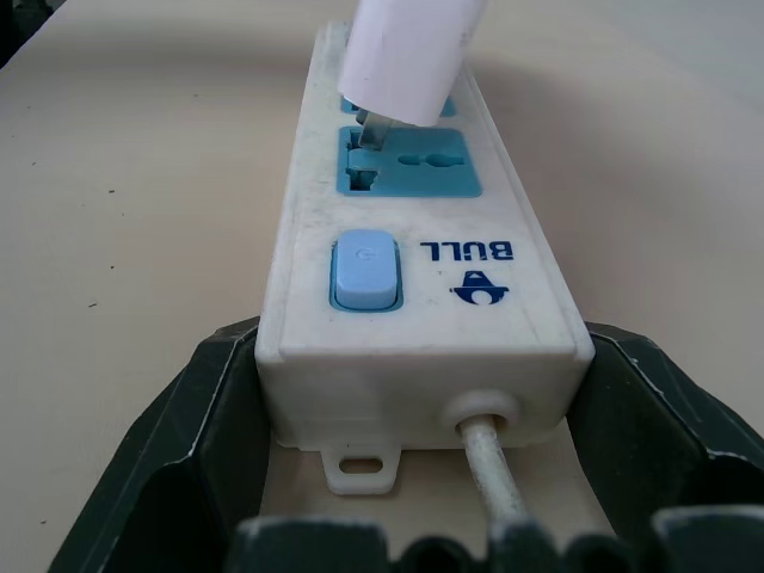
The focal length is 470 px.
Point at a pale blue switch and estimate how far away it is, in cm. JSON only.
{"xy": [364, 253], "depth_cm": 8.2}
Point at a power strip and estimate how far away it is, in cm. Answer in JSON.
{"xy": [431, 316], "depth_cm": 7.8}
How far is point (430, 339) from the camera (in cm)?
7.4
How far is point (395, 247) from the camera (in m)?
0.085
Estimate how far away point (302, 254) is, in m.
0.087
